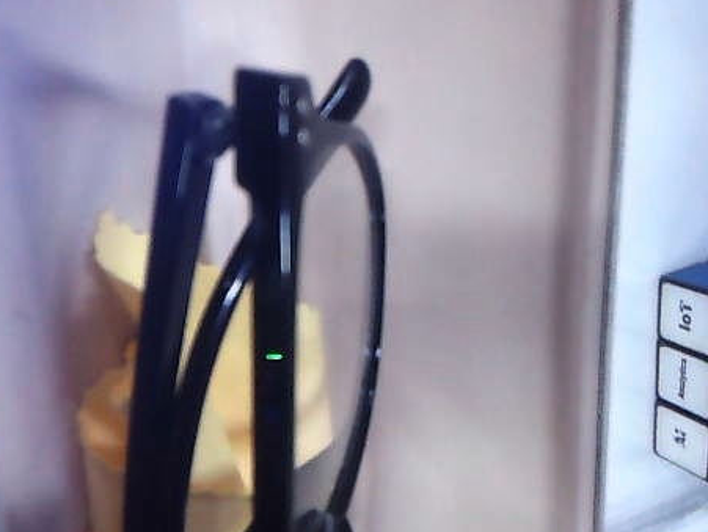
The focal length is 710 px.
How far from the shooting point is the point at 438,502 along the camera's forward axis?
174mm

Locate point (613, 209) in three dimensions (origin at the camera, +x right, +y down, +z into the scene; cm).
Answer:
(6.6, -1.4, 18.2)

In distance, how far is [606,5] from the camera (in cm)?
16.6

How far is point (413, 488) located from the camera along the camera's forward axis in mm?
169

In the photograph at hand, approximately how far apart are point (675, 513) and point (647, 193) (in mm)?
103

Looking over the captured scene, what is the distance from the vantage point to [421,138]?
149 mm

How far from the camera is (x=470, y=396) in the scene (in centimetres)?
17.2

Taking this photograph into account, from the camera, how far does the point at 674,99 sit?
0.185 m

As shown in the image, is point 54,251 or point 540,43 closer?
point 54,251

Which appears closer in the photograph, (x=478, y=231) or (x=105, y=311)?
(x=105, y=311)

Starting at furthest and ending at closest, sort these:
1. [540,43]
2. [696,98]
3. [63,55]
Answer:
[696,98] → [540,43] → [63,55]

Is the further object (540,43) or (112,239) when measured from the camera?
(540,43)

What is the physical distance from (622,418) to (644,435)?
0.51 inches

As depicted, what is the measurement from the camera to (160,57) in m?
0.120

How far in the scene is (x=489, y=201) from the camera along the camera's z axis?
16.2cm

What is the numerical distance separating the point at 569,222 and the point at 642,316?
0.141ft

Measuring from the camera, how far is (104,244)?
0.122m

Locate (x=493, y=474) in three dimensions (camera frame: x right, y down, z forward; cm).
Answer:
(3.5, 5.3, 18.2)

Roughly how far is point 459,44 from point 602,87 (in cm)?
4.4

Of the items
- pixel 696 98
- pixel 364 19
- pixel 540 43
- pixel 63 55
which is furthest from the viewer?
pixel 696 98

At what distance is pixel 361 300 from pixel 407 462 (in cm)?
4.5

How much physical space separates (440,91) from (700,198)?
9.5cm

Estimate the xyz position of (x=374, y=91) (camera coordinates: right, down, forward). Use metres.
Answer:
(0.004, -0.035, 0.141)
